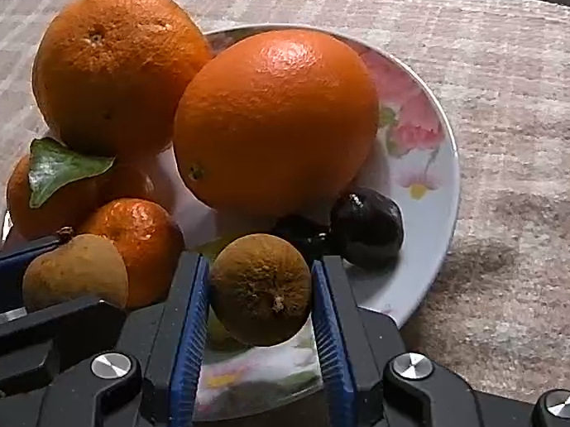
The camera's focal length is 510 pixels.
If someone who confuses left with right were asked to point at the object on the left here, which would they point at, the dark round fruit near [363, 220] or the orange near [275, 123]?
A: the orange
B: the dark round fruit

B

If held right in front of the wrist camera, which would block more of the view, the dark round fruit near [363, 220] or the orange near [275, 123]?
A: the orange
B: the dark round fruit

A

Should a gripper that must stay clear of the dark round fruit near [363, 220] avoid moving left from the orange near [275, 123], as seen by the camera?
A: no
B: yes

A

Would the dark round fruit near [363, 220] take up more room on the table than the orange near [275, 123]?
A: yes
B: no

B

